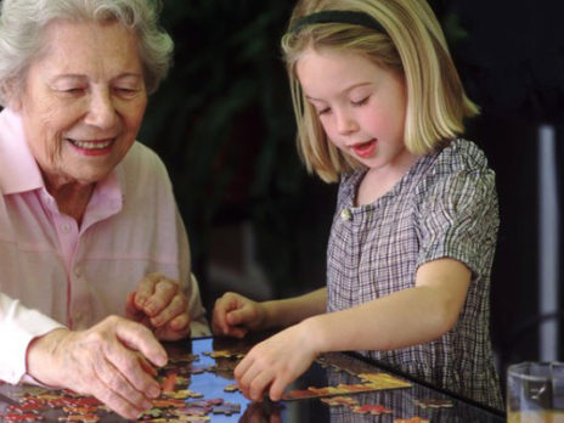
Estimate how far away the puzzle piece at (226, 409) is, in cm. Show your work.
Endpoints: (212, 408), (240, 409)
Actual size ~ 2.8 cm
Size in pixels = sqrt((240 - 212)**2 + (409 - 408)**2) = 28 px
Focal length ~ 1770 px
Distance = focal length * actual size / size in pixels = 1770 * 2.8 / 28 = 177.0 cm
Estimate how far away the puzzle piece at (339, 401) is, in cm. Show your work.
Endpoints: (321, 401), (358, 401)
Actual size ~ 3.7 cm
Size in pixels = 358 - 321 = 37 px
Distance = focal length * actual size / size in pixels = 1770 * 3.7 / 37 = 177.0 cm
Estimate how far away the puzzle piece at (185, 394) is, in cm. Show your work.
Endpoints: (161, 395), (203, 395)
Actual size ~ 4.2 cm
Size in pixels = 203 - 161 = 42 px
Distance = focal length * actual size / size in pixels = 1770 * 4.2 / 42 = 177.0 cm
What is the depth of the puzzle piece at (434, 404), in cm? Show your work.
Endpoints: (415, 403), (453, 404)
Actual size ~ 3.7 cm
Size in pixels = sqrt((453 - 415)**2 + (404 - 403)**2) = 38 px
Distance = focal length * actual size / size in pixels = 1770 * 3.7 / 38 = 172.3 cm
